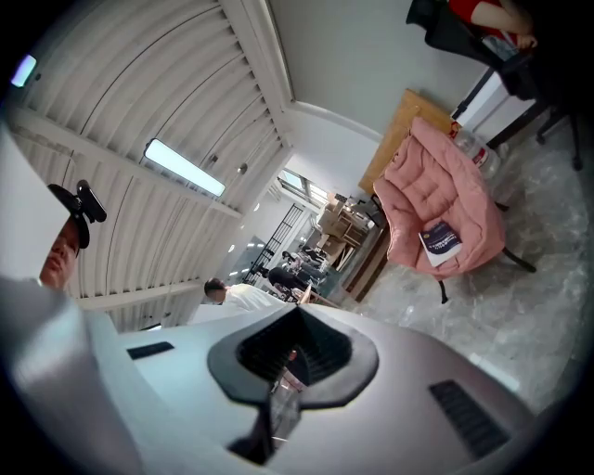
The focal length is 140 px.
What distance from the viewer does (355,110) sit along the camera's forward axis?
1265mm

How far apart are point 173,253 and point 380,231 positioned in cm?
318.3

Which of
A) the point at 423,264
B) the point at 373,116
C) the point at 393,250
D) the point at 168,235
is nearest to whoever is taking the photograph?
the point at 423,264

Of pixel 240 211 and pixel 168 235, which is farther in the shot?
pixel 240 211

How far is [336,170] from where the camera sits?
2.434 meters

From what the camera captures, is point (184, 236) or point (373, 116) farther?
point (184, 236)

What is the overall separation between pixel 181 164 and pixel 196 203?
79.3cm

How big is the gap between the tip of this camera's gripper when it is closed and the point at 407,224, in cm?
84.8

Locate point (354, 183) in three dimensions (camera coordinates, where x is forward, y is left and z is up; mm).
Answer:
(2423, -1038, 976)

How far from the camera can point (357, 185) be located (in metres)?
2.388

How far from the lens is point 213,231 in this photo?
2292mm

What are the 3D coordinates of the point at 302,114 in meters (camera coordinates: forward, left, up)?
(1.628, -0.056, 1.717)

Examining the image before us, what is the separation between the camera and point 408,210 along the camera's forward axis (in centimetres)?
72.4

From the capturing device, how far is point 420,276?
0.917 meters

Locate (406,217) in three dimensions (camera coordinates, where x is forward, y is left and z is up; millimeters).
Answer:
(703, -632, 106)

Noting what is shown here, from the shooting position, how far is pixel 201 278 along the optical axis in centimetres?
249.2

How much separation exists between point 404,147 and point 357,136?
3.603ft

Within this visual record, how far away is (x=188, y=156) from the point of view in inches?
48.17

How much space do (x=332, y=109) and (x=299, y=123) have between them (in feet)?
2.007

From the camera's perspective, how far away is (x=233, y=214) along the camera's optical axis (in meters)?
2.286

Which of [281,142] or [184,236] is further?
[281,142]

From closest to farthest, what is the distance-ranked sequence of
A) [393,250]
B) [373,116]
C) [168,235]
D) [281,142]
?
[393,250], [373,116], [168,235], [281,142]

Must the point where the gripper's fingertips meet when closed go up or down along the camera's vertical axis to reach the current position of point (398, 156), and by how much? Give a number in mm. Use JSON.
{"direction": "up", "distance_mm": 540}

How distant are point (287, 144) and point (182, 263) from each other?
9.423 ft

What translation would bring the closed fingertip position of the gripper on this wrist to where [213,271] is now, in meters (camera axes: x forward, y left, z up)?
(2.370, 1.666, -0.649)

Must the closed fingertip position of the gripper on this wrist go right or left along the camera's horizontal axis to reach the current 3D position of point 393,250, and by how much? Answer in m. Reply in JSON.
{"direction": "right", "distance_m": 0.483}

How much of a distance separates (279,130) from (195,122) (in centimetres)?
149.8
